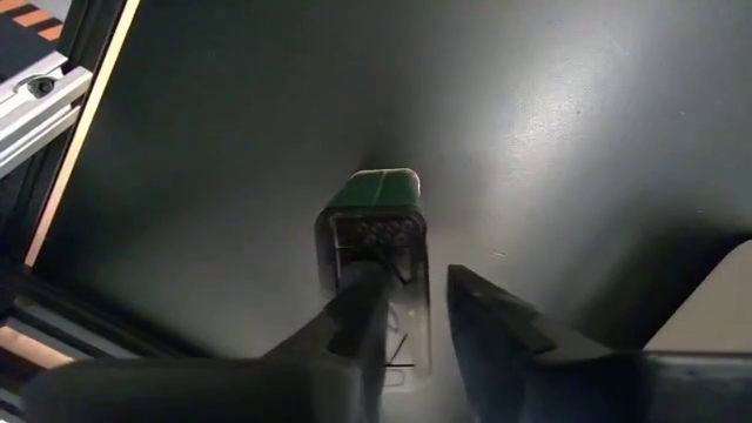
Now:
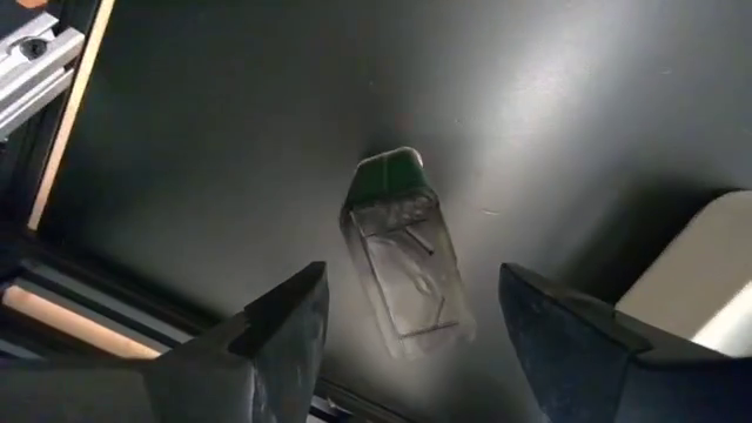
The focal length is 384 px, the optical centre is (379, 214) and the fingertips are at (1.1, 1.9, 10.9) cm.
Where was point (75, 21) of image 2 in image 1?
[85, 59]
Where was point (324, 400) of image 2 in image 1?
out of view
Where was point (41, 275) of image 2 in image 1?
[33, 315]
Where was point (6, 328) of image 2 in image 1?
[3, 371]
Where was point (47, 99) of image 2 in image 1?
[51, 136]
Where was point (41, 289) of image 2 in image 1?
[31, 329]
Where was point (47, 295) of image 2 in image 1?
[36, 335]
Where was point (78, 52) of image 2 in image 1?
[85, 89]
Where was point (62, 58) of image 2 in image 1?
[69, 96]
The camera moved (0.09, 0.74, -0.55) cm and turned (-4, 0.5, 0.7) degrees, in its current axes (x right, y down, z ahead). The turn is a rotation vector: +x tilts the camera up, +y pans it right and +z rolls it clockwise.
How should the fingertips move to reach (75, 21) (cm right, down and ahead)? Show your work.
Match in image 1: (85, 59)
Lens distortion: small
Without the rotation = (85, 59) rotated by (4, -0.5, -0.7) degrees = (68, 29)
Shift in y = 29 − 21 = 8 px, too small to triangulate
Depth by eye ≈ 17.6 cm
Right of the camera ≈ -14.1 cm
Down from the camera ≈ -9.0 cm
Offset = (right, down, depth) − fingertips = (-14.1, -9.0, 17.6) − (1.1, 1.9, 10.9) = (-15.2, -10.9, 6.7) cm
If I closed now, would that point be between the fingertips? no
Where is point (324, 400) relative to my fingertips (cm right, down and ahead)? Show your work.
Match in image 1: out of view, so can't triangulate
Depth by eye ≈ 23.1 cm
Right of the camera = (x − centre x) × depth ÷ focal length = (324 − 379) × 23.1 ÷ 384 = -3.3 cm
Down from the camera = (y − centre y) × depth ÷ focal length = (400 − 214) × 23.1 ÷ 384 = 11.2 cm
Offset = (right, down, depth) − fingertips = (-3.3, 11.2, 23.1) − (1.1, 1.9, 10.9) = (-4.4, 9.3, 12.2) cm
If I closed now, would that point be between the fingertips? no
